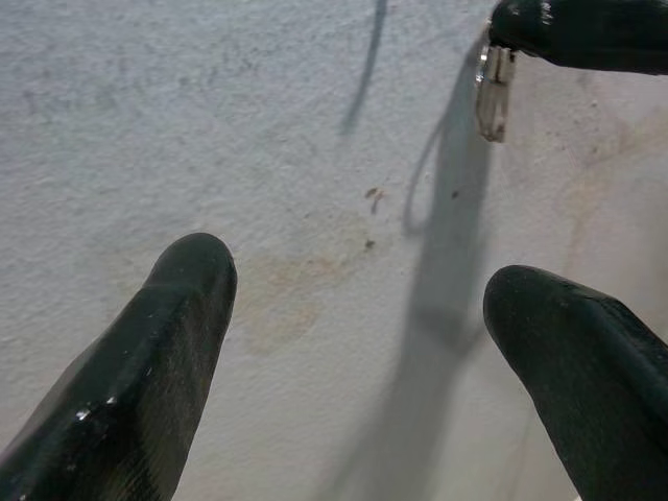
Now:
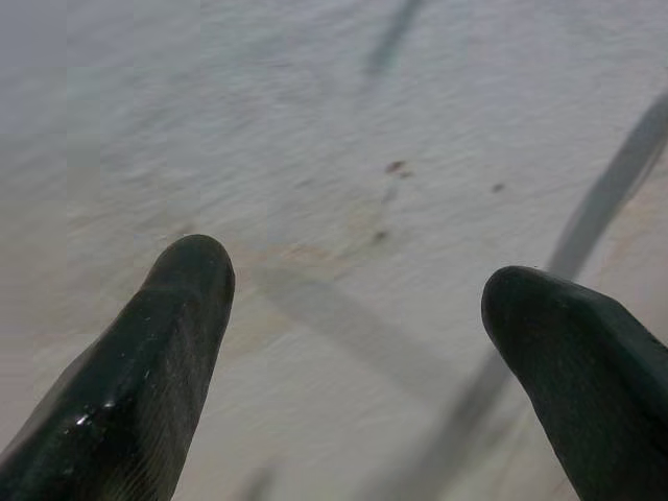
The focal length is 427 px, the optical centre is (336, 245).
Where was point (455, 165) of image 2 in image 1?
[418, 183]
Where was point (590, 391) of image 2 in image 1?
on the gripper
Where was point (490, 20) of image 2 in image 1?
[422, 81]
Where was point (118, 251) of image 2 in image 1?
hidden
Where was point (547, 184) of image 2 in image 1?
[497, 184]
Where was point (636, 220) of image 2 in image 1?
[586, 200]
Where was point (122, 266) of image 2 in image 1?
hidden
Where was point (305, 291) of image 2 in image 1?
[318, 294]
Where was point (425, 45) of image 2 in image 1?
[378, 107]
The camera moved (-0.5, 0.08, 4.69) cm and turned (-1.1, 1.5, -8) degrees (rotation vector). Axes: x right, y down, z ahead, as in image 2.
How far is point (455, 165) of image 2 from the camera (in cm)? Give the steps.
Same point in image 1: (418, 183)
Lens distortion: small
With the camera's turn undone = (418, 183) rotated by (1.1, -1.5, 8) degrees = (415, 186)
Shift in x = 415 - 455 = -40 px
Pixels from centre = 415 - 336 = 79 px
Depth = (focal length · move right - pixels from centre · move ahead) / shift = (427 · (-0.5) - 79 · 4.69) / (-40) = (-213.5 - 370.51) / (-40) = -584.01 / (-40) = 14.6 cm
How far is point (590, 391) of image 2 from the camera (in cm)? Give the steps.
Same point in image 1: it moves with the camera, so can't triangulate
Depth by eye ≈ 6.8 cm
